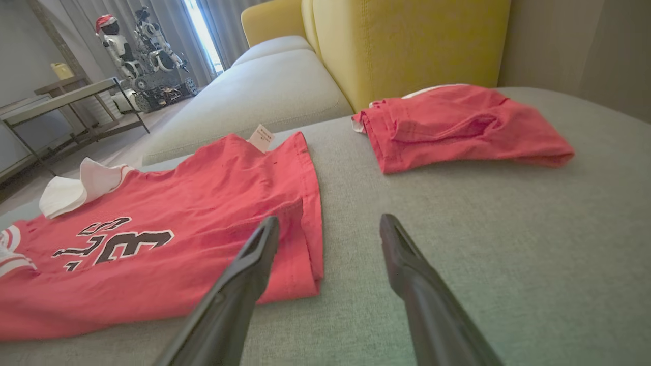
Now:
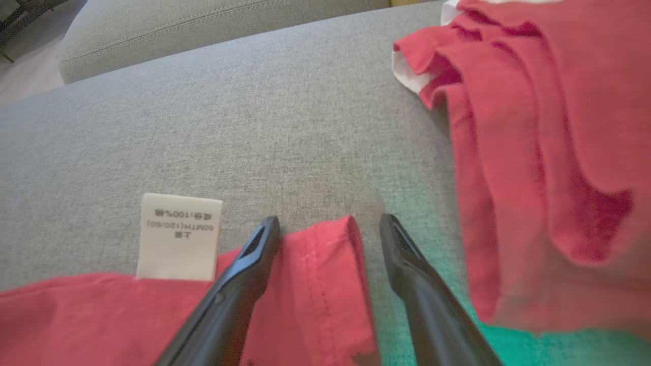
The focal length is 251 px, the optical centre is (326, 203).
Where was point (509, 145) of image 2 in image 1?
[378, 123]
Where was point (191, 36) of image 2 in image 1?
hidden
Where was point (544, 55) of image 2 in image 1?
[386, 105]
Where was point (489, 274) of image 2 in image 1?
[383, 158]
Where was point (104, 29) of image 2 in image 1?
[183, 137]
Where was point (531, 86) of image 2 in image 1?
[382, 110]
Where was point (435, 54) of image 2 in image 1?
[361, 112]
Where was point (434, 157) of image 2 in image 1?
[370, 146]
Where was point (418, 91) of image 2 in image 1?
[361, 131]
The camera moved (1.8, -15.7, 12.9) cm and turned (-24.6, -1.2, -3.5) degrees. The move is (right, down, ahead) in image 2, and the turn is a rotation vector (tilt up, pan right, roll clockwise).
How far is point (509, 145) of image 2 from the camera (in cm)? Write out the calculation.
Match in image 1: (378, 123)
Lens distortion: small
Corrected for the turn = (378, 123) rotated by (24.6, 1.2, 3.5) degrees = (409, -21)
Disparity in y = -21 - 145 = -166 px
Pixels from centre = -21 - 203 = -224 px
Depth = (focal length × move down - pixels from centre × move ahead) / disparity = (251 × (-15.7) - (-224) × 12.9) / (-166) = (-3940.7 - (-2889.6)) / (-166) = -1051.1 / (-166) = 6.3 cm
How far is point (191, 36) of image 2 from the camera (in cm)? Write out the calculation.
Match in image 1: hidden, so can't triangulate
Depth ≈ 34.8 cm
